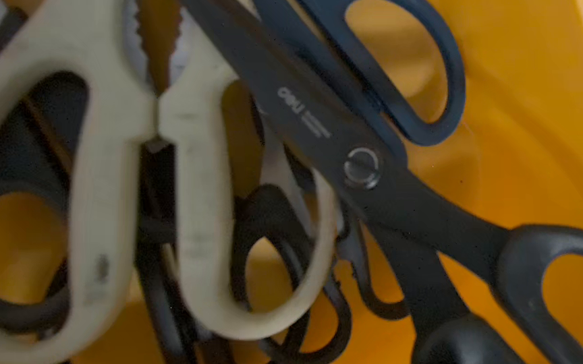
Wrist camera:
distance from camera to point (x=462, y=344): 8 cm
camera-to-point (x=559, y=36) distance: 9 cm
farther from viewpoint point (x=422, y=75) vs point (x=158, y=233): point (x=422, y=75)
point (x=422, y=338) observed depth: 9 cm
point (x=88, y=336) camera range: 12 cm
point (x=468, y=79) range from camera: 14 cm
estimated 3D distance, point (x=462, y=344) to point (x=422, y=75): 9 cm
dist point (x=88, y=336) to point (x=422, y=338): 7 cm
